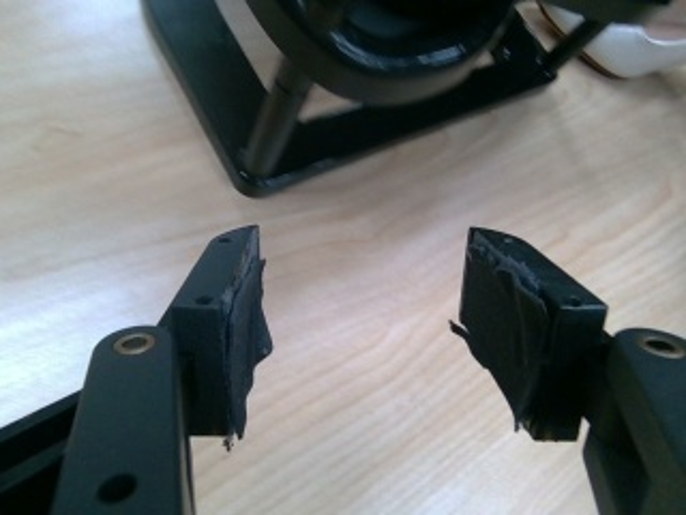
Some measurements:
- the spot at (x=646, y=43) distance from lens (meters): 0.37
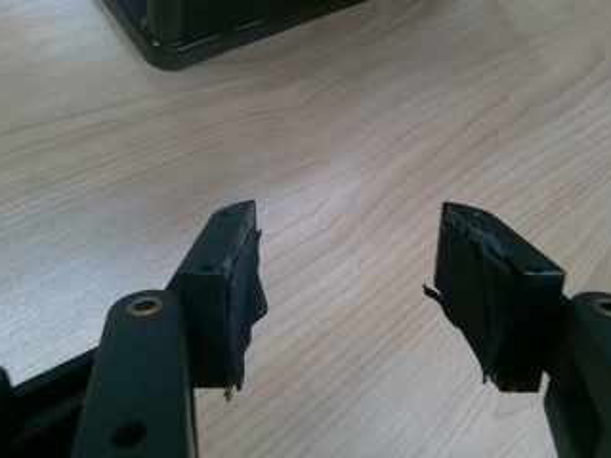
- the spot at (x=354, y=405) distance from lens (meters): 0.17
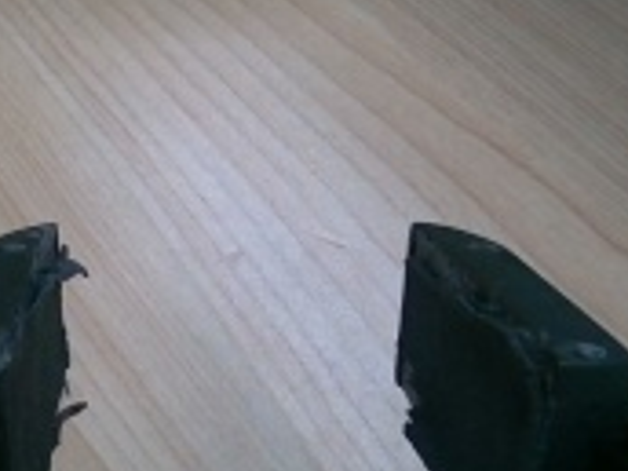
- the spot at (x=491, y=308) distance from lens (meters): 0.09
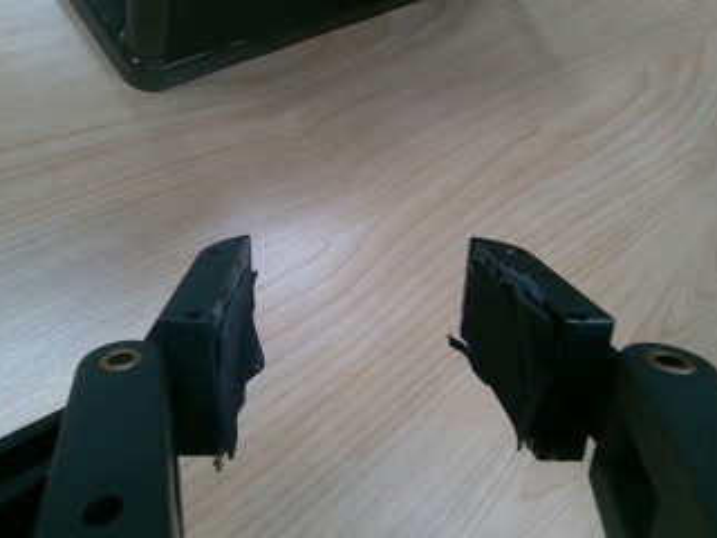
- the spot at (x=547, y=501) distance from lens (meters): 0.21
